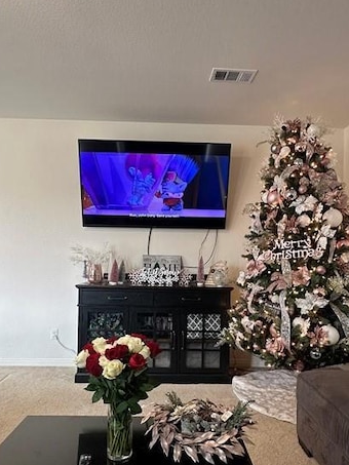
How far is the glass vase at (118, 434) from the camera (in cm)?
148.6
